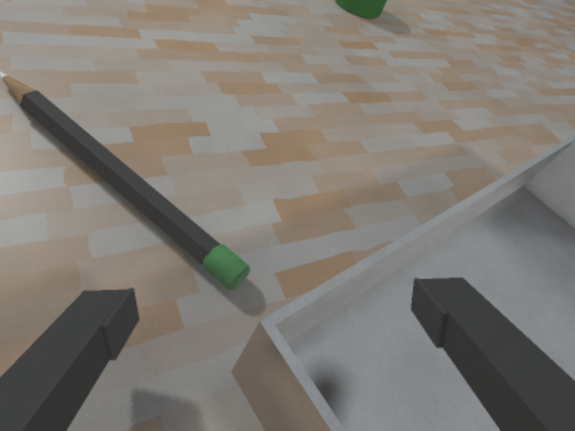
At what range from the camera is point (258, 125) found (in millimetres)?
179

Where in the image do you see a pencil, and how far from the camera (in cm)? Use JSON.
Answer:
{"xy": [133, 187], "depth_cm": 12.2}

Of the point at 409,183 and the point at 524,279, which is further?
the point at 409,183

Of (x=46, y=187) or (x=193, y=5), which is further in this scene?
(x=193, y=5)

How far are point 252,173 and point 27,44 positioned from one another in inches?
4.97

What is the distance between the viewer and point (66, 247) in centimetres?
11.3

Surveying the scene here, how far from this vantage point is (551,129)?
0.27 meters

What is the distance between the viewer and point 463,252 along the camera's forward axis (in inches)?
6.24

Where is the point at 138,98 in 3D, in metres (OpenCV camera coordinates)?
(-0.070, -0.055, 0.166)

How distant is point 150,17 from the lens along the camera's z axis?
21.4cm

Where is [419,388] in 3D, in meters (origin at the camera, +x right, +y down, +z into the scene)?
(0.042, 0.055, 0.114)

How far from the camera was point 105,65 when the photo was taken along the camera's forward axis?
6.86 inches

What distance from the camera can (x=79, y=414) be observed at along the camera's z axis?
3.43 inches

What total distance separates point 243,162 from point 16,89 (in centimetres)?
9.3

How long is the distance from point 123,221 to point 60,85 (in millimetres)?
81

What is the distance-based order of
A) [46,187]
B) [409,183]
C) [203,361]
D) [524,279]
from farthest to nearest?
[409,183] > [524,279] > [46,187] > [203,361]

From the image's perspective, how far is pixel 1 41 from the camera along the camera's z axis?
0.16 metres

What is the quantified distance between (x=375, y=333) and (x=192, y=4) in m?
0.24
